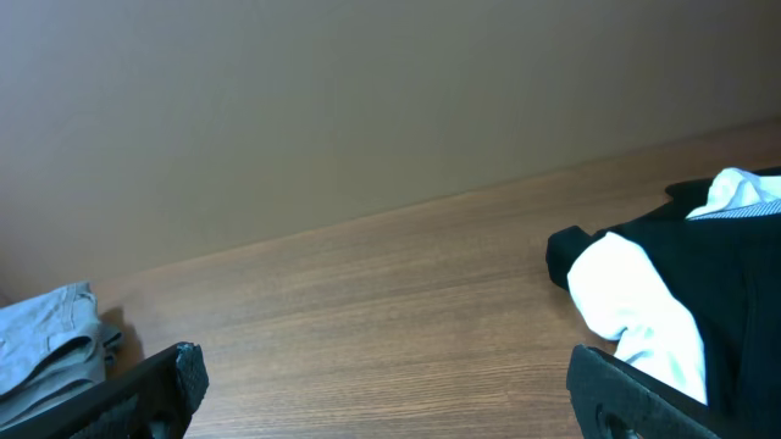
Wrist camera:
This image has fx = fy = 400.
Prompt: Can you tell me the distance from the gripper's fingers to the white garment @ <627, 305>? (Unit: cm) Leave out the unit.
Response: 26.4

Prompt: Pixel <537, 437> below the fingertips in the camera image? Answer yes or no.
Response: Yes

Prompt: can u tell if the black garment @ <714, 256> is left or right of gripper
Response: right

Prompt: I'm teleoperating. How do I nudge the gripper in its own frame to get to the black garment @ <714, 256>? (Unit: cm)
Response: right: 26.6 / down: 9.1 / forward: 20.8

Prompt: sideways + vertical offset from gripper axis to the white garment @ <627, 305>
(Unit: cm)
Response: right: 17.6 / down: 10.7

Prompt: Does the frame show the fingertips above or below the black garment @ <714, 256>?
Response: Below

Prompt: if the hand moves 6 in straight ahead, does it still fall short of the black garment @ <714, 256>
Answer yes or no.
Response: Yes

